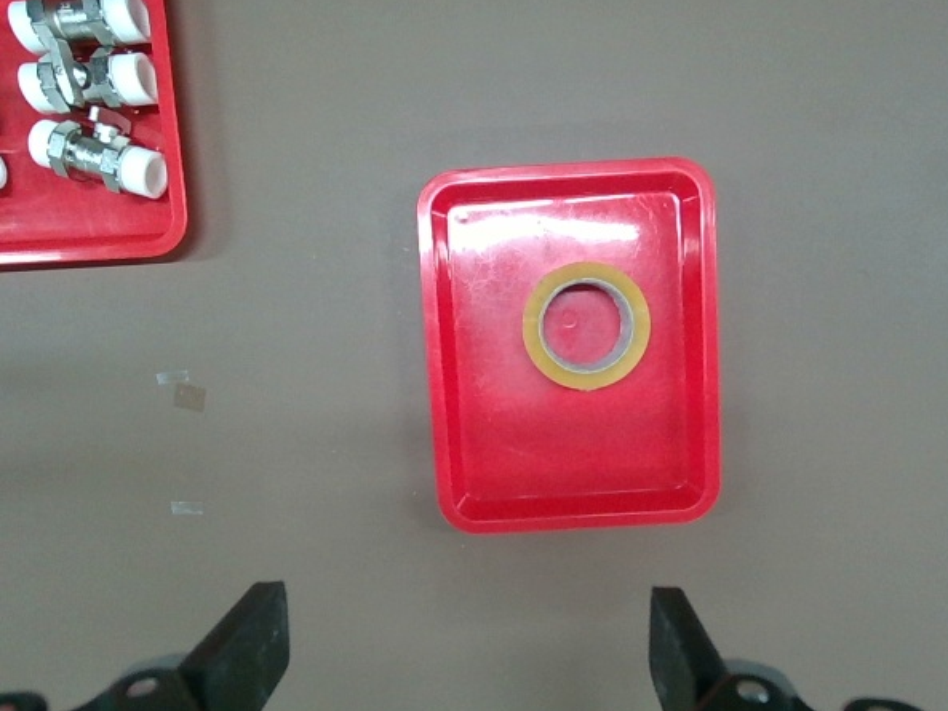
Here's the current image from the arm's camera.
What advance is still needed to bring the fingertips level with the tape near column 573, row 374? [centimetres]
38.7cm

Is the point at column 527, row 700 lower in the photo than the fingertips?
yes

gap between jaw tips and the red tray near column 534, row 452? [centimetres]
44.1cm

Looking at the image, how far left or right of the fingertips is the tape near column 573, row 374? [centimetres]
right: 6.5cm

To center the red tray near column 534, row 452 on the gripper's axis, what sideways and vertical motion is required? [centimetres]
right: 3.4cm and down: 6.5cm

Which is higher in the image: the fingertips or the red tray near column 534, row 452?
the red tray near column 534, row 452

